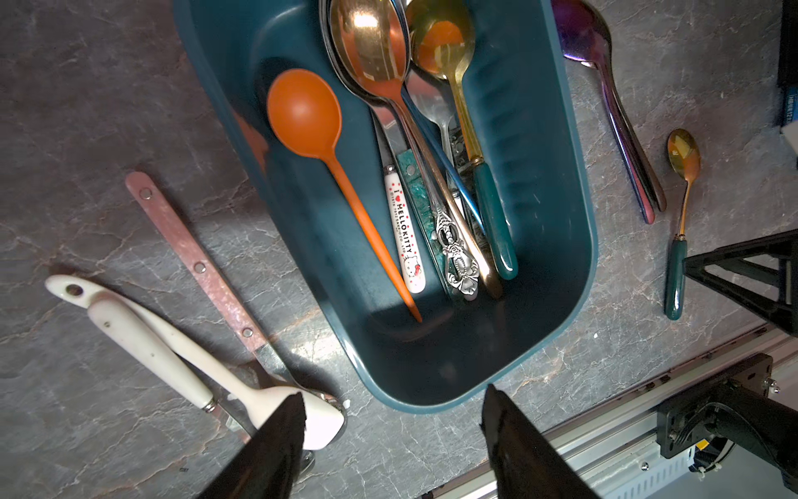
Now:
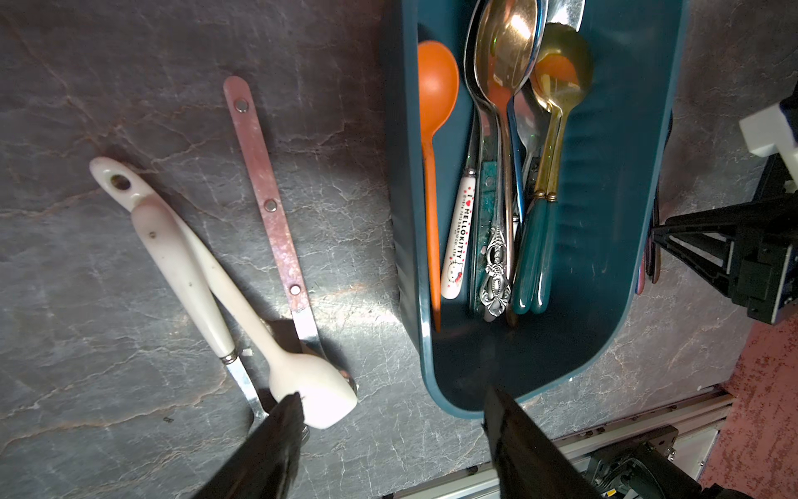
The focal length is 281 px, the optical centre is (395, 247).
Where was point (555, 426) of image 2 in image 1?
[595, 388]
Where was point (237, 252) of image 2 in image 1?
[191, 314]
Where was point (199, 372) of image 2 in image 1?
[196, 423]
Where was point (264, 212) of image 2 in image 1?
[196, 275]
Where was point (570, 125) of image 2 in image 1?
[480, 83]
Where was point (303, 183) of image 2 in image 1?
[228, 237]
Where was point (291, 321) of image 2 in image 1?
[256, 360]
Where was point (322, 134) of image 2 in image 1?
[230, 188]
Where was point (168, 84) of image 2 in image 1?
[86, 198]
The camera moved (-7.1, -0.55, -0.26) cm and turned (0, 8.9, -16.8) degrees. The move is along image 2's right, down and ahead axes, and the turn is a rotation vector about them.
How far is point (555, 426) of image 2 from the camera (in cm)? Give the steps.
Same point in image 1: (595, 388)
Lens distortion: small, but non-square pixels can throw off triangulation
Depth by eye: about 32.7 cm
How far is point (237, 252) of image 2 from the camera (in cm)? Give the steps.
Same point in image 1: (191, 314)
Lens distortion: small
Corrected for the turn = (191, 314) rotated by (0, -8.9, 16.8) degrees = (103, 246)
Parallax in x = 103 - 237 = -134 px
Pixels from centre = 103 - 395 = -292 px
Depth = (focal length * move right - pixels from centre * move ahead) / parallax = (281 * (-7.1) - (-292) * (-0.26)) / (-134) = (-1995.1 - 75.92) / (-134) = -2071.02 / (-134) = 15.5 cm
